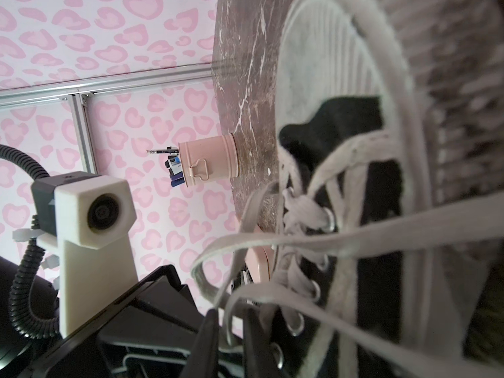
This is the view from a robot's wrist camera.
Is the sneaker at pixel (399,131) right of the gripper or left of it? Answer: Right, as far as I can tell.
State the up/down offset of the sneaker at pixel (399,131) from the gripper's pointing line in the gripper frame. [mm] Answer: Jog 75 mm up.
